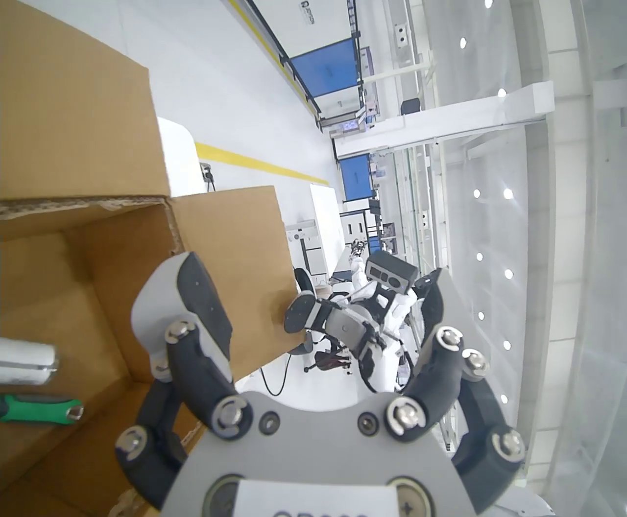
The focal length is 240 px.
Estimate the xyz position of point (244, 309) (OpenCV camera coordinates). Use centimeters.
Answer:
(-10.5, 7.2, 32.6)

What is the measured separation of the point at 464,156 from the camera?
631.4 centimetres

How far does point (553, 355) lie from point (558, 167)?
148.67 inches

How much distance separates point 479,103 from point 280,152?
4.73 metres

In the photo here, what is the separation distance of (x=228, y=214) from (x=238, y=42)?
273.4cm

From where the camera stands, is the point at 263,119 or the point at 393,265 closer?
the point at 393,265

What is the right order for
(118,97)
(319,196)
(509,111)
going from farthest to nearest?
(509,111)
(319,196)
(118,97)

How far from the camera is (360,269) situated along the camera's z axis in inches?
69.79

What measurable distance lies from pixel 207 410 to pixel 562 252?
246.97 inches

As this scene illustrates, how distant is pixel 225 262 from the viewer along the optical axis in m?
0.30

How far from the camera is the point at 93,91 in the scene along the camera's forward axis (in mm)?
158

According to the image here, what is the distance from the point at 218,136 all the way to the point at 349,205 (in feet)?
17.80

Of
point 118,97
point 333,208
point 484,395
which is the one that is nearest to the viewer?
point 484,395

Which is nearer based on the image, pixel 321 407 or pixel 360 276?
pixel 360 276

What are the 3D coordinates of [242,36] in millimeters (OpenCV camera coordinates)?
(-761, -2176, 2166)

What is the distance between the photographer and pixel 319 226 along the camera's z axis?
1480 millimetres

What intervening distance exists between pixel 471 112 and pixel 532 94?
116.0cm

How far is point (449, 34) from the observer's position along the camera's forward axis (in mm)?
5005

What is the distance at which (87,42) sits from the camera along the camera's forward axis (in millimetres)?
154

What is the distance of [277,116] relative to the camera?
2870 millimetres

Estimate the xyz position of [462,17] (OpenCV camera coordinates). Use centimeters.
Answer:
(327.4, -555.9, 482.2)

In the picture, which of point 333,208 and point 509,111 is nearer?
point 333,208

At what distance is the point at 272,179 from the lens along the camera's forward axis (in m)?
2.50
